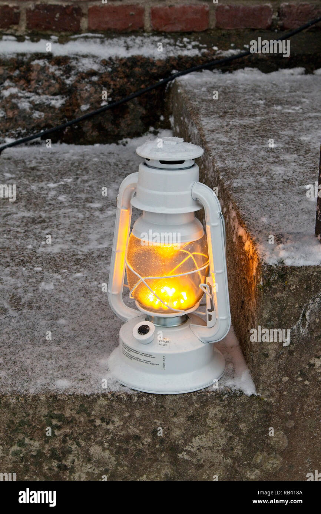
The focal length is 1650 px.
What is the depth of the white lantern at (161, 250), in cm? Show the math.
Opposite edges: (169, 137), (169, 393)
Real span: about 25.4 cm
Span in pixels = 393 - 137 = 256 px
Distance from the camera = focal length * real span / span in pixels = 1650 * 25.4 / 256 = 163.7 cm
